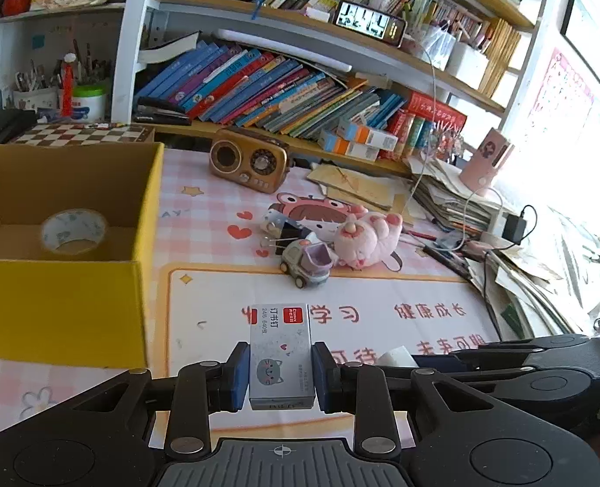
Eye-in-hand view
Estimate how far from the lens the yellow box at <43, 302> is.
6 in

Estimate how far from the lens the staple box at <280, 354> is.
6 in

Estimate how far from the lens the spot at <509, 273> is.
19 in

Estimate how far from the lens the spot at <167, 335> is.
11 in

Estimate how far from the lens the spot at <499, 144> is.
25 in

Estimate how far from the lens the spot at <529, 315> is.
16 in

